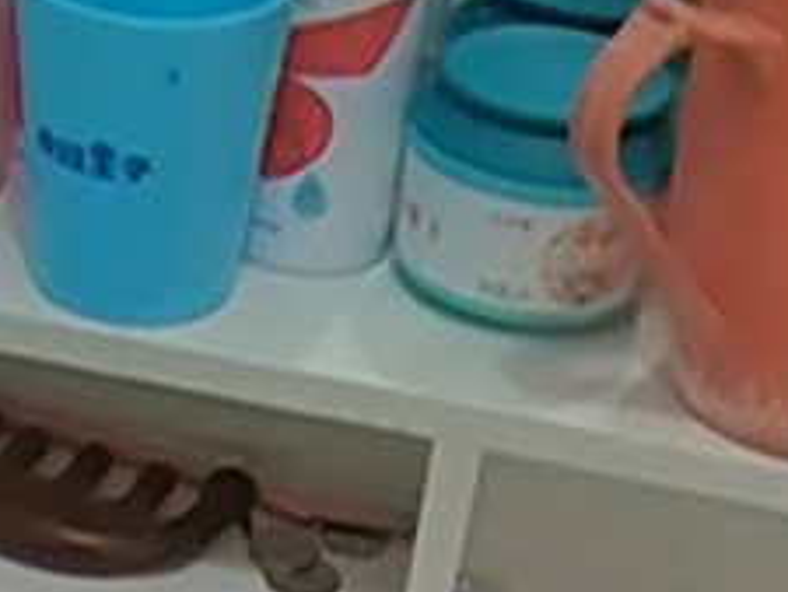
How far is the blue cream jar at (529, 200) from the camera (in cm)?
48.1
